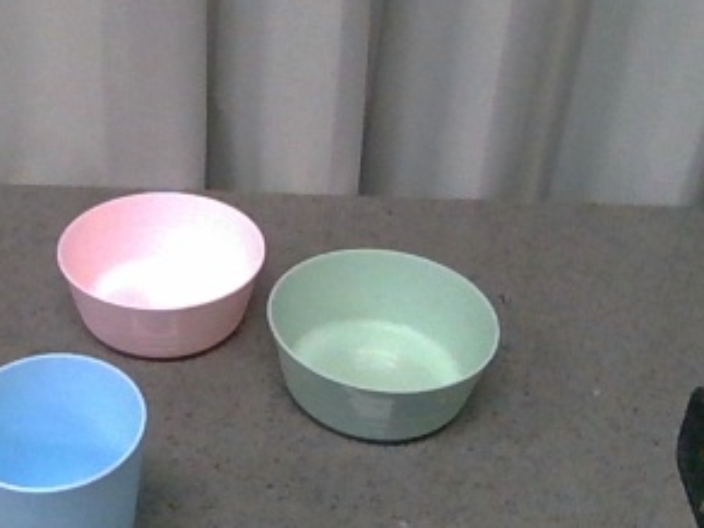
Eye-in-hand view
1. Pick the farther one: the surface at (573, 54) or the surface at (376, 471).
surface at (573, 54)
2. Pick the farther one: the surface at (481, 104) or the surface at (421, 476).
surface at (481, 104)
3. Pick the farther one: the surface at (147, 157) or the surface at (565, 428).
surface at (147, 157)
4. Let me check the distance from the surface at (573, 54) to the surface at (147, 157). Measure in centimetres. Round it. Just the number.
32
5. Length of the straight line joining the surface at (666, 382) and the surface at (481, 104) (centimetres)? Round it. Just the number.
24
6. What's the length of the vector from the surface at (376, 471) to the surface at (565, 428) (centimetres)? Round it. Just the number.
11
